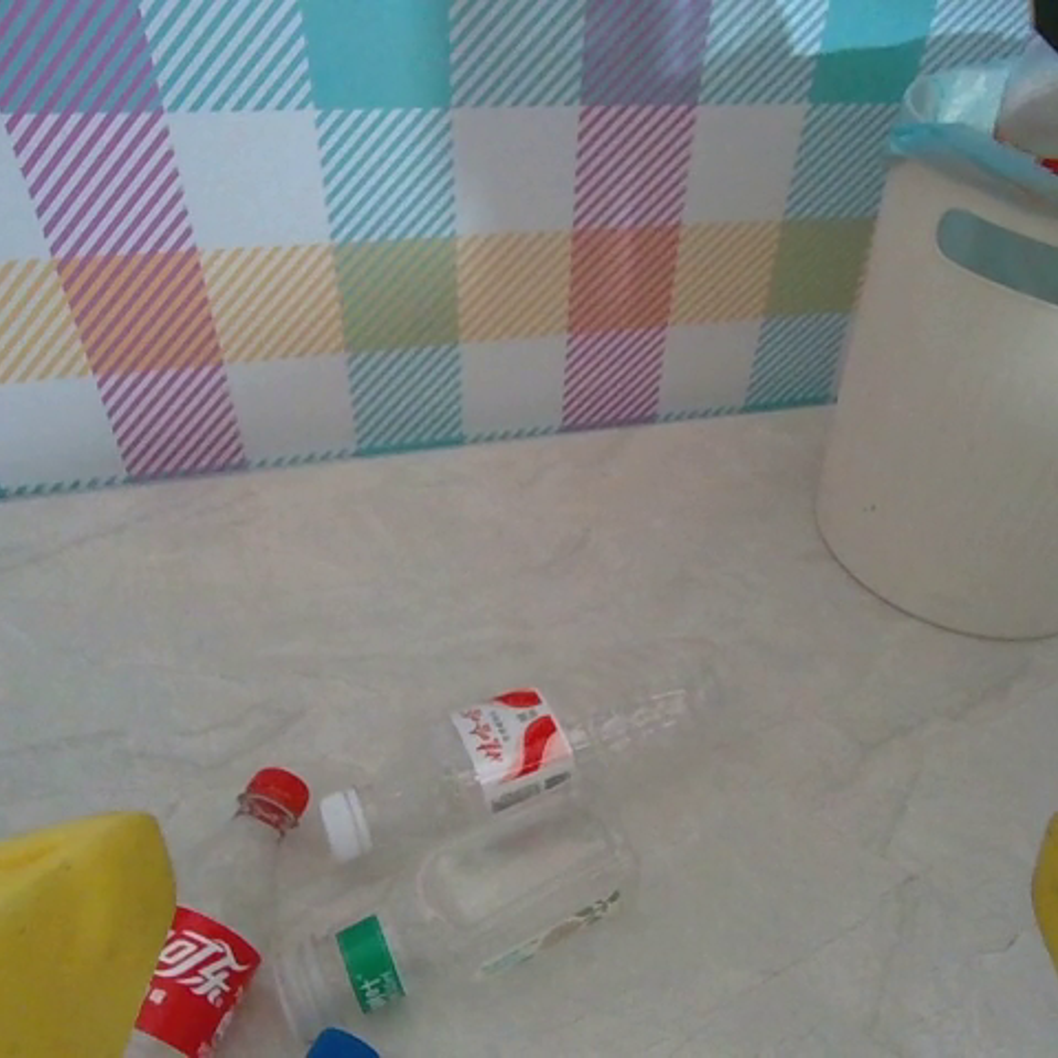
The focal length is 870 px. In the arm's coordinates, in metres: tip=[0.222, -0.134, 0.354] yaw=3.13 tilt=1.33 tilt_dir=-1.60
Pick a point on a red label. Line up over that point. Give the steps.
Red label: at (208, 964)
Where the gripper would land: below the image
Offset right in the image ~ -0.133 m
Offset up in the image ~ 0.106 m
Image right, in the arm's axes = (cos(yaw), sin(yaw)) = (cos(3.13), sin(3.13)) = (-1.000, 0.012)
Image up, in the arm's axes = (-sin(yaw), cos(yaw)) = (-0.012, -1.000)
Move = offset right * image right + offset up * image up = -0.133 * (-1.000, 0.012) + 0.106 * (-0.012, -1.000) = (0.132, -0.108) m
New position = tip + move = (0.222, -0.134) + (0.132, -0.108) = (0.354, -0.242) m
Length of the move = sqrt(0.132**2 + (-0.108)**2) = 0.171 m
Already lined up (within 0.02 m)? 0.171 >= 0.02, so no
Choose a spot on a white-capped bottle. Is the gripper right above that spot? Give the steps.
White-capped bottle: at (616, 721)
Where the gripper would land: below the image
Offset right in the image ~ 0.037 m
Offset up in the image ~ 0.246 m
Image right, in the arm's axes = (cos(yaw), sin(yaw)) = (cos(3.13), sin(3.13)) = (-1.000, 0.012)
Image up, in the arm's axes = (-sin(yaw), cos(yaw)) = (-0.012, -1.000)
Move = offset right * image right + offset up * image up = 0.037 * (-1.000, 0.012) + 0.246 * (-0.012, -1.000) = (-0.040, -0.246) m
New position = tip + move = (0.222, -0.134) + (-0.040, -0.246) = (0.182, -0.380) m
Length of the move = sqrt((-0.040)**2 + (-0.246)**2) = 0.249 m
Lined up (within 0.02 m)? 0.249 >= 0.02, so no
